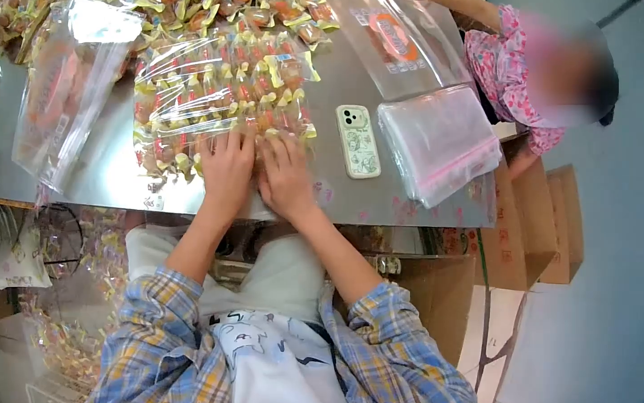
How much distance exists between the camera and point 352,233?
118.8 cm

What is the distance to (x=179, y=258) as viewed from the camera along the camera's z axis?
0.351 m

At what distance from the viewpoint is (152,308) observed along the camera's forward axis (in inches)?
11.96

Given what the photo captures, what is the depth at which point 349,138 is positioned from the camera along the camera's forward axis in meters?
0.599

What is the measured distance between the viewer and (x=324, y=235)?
1.493 ft

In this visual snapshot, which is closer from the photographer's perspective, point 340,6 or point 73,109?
point 73,109

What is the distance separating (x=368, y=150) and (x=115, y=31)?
2.004 feet

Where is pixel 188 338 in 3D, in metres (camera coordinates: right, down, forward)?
(-0.184, 0.200, 0.329)

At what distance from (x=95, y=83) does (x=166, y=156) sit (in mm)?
239

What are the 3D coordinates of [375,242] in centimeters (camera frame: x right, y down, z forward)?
(25.3, 19.0, 128.1)

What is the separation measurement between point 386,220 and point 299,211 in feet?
0.786

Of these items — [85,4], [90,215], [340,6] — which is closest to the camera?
[85,4]

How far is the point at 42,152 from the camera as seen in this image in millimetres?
333

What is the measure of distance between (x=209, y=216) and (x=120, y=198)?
0.219 m

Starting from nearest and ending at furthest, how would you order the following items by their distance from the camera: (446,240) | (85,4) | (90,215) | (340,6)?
1. (85,4)
2. (340,6)
3. (90,215)
4. (446,240)

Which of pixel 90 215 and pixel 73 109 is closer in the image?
pixel 73 109

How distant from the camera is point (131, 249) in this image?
20.64 inches

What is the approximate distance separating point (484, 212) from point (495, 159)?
0.563ft

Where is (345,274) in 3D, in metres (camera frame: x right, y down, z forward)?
(0.042, 0.123, 0.455)

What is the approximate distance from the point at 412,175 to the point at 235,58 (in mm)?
455

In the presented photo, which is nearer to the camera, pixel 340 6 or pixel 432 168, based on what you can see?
pixel 432 168

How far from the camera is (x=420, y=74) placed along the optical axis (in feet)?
2.338

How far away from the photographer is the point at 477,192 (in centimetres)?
73.0
